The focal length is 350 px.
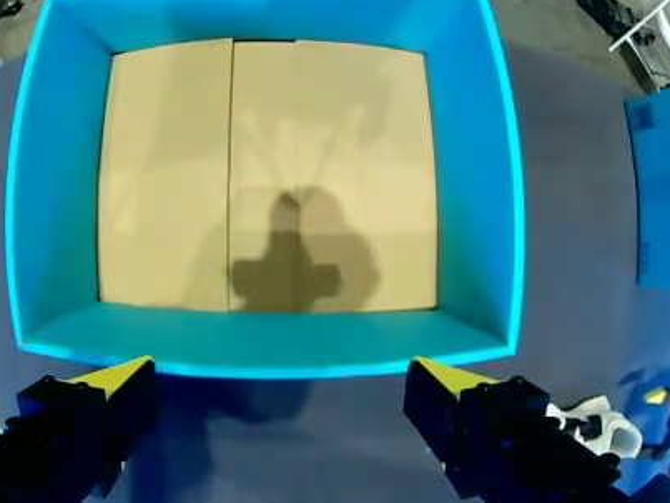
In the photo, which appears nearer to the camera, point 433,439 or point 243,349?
point 433,439

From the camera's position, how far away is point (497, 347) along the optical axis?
22.8 cm

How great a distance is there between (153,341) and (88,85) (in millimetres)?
260

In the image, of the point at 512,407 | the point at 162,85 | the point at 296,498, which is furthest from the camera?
the point at 296,498

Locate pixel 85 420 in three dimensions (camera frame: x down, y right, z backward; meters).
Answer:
(0.040, -0.054, -0.057)

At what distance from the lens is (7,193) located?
16.9 centimetres

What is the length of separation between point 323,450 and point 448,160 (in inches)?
13.43

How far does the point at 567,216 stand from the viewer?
15.49 inches

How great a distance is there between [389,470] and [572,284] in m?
0.34

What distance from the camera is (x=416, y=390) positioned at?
100mm

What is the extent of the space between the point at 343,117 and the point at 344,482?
1.381 ft

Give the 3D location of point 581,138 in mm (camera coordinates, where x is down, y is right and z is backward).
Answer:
(-150, 359, -395)

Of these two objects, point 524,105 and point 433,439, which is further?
point 524,105

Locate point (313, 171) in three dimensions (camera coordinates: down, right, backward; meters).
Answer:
(-0.078, -0.020, -0.339)

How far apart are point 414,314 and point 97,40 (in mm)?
433

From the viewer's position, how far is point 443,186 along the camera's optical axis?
34.4cm

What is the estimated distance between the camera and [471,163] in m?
0.28

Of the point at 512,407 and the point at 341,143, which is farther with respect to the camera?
the point at 341,143

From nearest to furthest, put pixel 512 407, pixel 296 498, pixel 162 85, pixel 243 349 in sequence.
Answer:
pixel 512 407
pixel 243 349
pixel 162 85
pixel 296 498

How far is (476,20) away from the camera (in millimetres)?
229

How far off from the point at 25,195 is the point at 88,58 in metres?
0.16

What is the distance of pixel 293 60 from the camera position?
0.33 metres

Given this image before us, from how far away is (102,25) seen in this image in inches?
9.06
